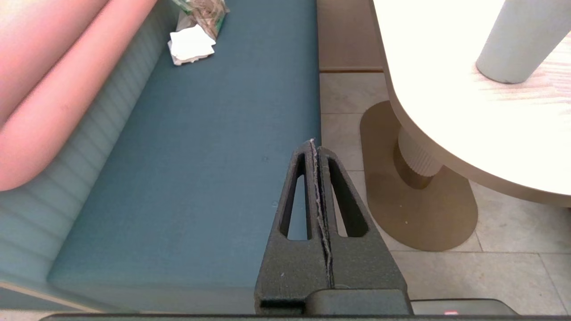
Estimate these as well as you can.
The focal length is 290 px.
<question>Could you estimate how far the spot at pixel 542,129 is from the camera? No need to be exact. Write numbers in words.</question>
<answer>thirty-one centimetres</answer>
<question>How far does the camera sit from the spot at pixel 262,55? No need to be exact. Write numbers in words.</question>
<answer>ninety-five centimetres</answer>
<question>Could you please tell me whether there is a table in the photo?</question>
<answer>Yes, there is a table on the right side.</answer>
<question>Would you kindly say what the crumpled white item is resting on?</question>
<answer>A blue-green padded bench seat</answer>
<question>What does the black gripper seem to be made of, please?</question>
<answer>Black plastic</answer>
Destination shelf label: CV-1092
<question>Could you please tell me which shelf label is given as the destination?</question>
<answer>CV-1092</answer>
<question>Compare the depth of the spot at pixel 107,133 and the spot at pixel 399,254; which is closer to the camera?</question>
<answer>the spot at pixel 107,133</answer>
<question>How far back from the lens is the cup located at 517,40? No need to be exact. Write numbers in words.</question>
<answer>thirty-one centimetres</answer>
